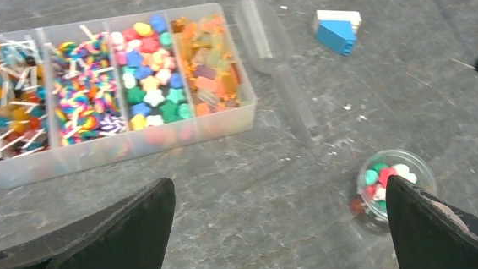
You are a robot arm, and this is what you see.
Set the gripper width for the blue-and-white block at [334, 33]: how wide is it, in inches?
2.3 inches
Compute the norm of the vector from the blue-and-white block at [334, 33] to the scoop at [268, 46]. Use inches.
3.8 inches
